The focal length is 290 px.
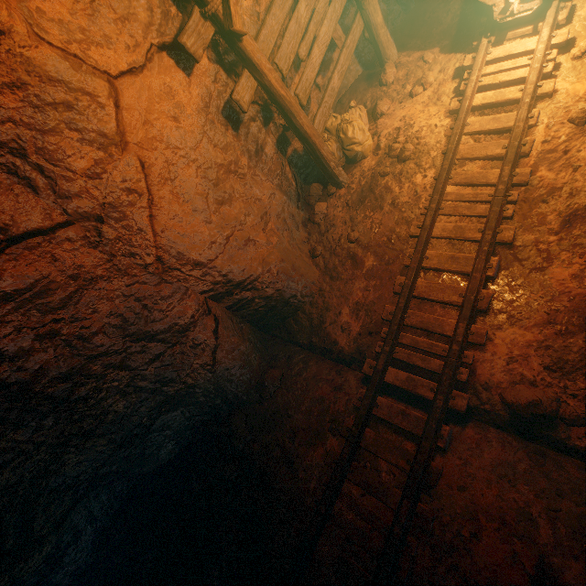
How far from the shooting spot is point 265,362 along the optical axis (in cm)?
459

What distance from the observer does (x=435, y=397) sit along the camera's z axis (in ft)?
10.5

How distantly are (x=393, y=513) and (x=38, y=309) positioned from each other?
3.94 metres

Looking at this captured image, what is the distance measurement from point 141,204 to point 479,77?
16.1 ft

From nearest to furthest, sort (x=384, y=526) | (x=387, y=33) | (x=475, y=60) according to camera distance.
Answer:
1. (x=384, y=526)
2. (x=475, y=60)
3. (x=387, y=33)

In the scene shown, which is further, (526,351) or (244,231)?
(244,231)

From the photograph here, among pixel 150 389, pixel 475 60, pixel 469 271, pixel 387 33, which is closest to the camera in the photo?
pixel 469 271

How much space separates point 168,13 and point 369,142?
317 centimetres

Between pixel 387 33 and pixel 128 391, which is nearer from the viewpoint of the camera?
pixel 128 391

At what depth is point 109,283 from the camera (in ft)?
10.0

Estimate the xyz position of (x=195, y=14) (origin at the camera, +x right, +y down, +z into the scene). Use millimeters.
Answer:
(-960, -2745, 2885)

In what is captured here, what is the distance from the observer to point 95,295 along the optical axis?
9.87ft

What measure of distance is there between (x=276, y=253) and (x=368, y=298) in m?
1.52

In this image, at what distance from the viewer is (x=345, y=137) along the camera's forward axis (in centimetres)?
473

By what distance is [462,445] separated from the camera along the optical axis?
10.0ft

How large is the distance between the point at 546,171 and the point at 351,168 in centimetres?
274

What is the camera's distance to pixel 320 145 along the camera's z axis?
14.5ft

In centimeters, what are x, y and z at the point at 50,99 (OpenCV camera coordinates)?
(-194, -155, 235)

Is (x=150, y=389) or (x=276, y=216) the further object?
(x=276, y=216)

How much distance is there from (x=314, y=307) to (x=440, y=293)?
183cm

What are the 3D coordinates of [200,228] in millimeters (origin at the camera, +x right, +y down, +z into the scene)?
(-1128, -791, 3592)

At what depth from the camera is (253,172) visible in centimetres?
438

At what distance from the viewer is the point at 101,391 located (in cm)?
341
